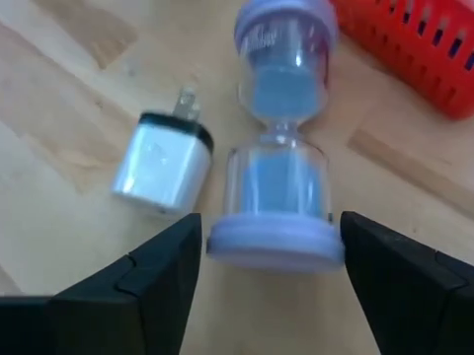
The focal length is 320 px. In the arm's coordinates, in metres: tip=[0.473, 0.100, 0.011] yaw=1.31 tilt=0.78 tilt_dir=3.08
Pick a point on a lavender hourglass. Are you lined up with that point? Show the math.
Lavender hourglass: pixel (277, 169)
Spot straight below the gripper: (278, 229)
Gap right in the picture ≈ 0.002 m
Gap up in the picture ≈ 0.015 m
Picture right, in the arm's axes = (cos(yaw), sin(yaw)) = (cos(1.31), sin(1.31)) = (0.258, 0.966)
Picture up, in the arm's axes = (-sin(yaw), cos(yaw)) = (-0.966, 0.258)
Move = gap right × picture right + gap up × picture up = 0.002 × (0.258, 0.966) + 0.015 × (-0.966, 0.258) = (-0.014, 0.006) m
Target = tip + move = (0.473, 0.100) + (-0.014, 0.006) = (0.459, 0.106) m
Distance to move = √((-0.014)² + 0.006²) = 0.015 m
Lined up (within 0.02 m)? 0.015 < 0.02, so yes
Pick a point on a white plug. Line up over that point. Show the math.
White plug: pixel (160, 162)
Spot straight below the gripper: (278, 229)
Gap right in the picture ≈ -0.039 m
Gap up in the picture ≈ 0.024 m
Picture right, in the arm's axes = (cos(yaw), sin(yaw)) = (cos(1.31), sin(1.31)) = (0.258, 0.966)
Picture up, in the arm's axes = (-sin(yaw), cos(yaw)) = (-0.966, 0.258)
Move = gap right × picture right + gap up × picture up = -0.039 × (0.258, 0.966) + 0.024 × (-0.966, 0.258) = (-0.033, -0.031) m
Target = tip + move = (0.473, 0.100) + (-0.033, -0.031) = (0.440, 0.069) m
Distance to move = √((-0.033)² + (-0.031)²) = 0.045 m
Lined up to begin with (within 0.02 m)? 0.045 ≥ 0.02, so no
